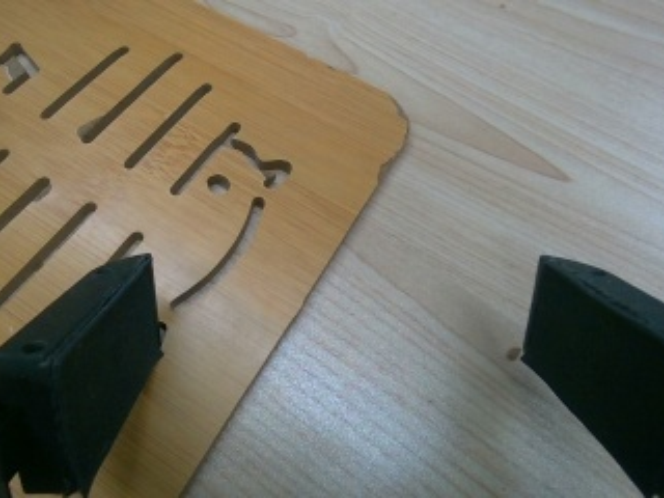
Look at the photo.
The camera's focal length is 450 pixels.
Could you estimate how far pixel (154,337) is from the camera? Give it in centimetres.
Its depth is about 9 centimetres.
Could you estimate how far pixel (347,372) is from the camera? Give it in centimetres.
Its depth is about 10 centimetres.
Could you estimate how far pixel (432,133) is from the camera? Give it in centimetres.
Its depth is about 14 centimetres.
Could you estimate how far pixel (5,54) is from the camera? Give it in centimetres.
Its depth is about 13 centimetres.
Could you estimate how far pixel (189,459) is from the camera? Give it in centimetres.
Its depth is about 9 centimetres.
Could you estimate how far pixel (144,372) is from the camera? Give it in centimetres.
Its depth is about 8 centimetres.
